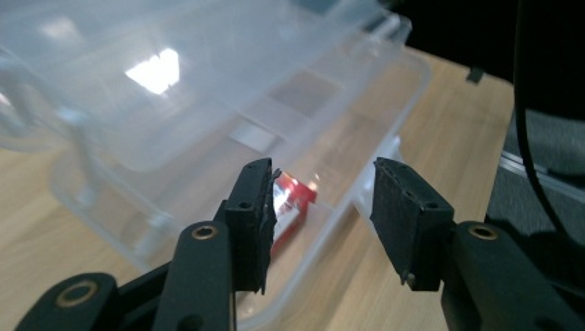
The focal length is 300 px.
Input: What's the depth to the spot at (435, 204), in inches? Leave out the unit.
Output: 3.0
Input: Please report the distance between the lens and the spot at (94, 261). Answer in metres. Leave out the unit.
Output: 0.269
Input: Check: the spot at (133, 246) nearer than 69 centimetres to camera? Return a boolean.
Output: True
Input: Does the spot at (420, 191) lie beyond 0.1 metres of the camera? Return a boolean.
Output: False
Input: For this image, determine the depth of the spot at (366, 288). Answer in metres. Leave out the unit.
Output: 0.268
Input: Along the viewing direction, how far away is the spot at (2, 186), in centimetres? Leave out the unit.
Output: 31.2
